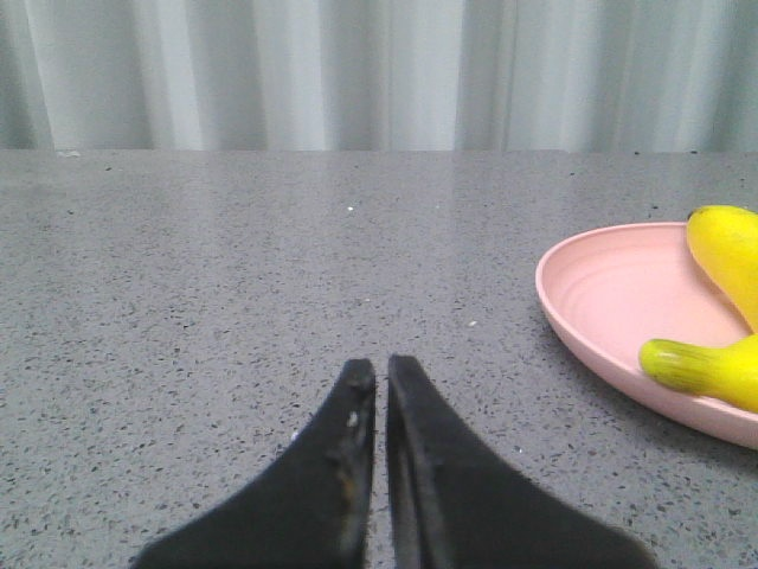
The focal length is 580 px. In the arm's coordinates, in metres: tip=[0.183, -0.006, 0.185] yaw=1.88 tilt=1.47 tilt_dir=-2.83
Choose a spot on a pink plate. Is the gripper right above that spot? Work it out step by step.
Pink plate: pixel (605, 296)
Spot straight below the gripper: below the image
Error right in the image ≈ 0.133 m
Error up in the image ≈ 0.196 m
Image right, in the arm's axes = (cos(yaw), sin(yaw)) = (cos(1.88), sin(1.88)) = (-0.304, 0.953)
Image up, in the arm's axes = (-sin(yaw), cos(yaw)) = (-0.953, -0.304)
Move = error right × image right + error up × image up = 0.133 × (-0.304, 0.953) + 0.196 × (-0.953, -0.304) = (-0.227, 0.067) m
Goal = tip + move = (0.183, -0.006) + (-0.227, 0.067) = (-0.044, 0.061) m
Distance to move = √((-0.227)² + 0.067²) = 0.237 m
Lined up (within 0.02 m)? 0.237 ≥ 0.02, so no
